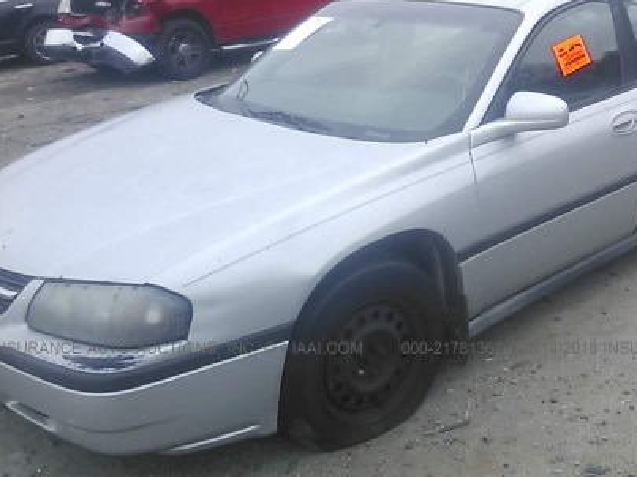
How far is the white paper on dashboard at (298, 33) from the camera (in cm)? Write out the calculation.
Edges: (271, 49), (332, 17)
Actual size ≈ 35.1 cm
Apparent size = √((332 − 271)² + (49 − 17)²) = 69 px
Focal length ≈ 880 px
Depth = focal length × actual size / apparent size = 880 × 35.1 / 69 = 447.7 cm
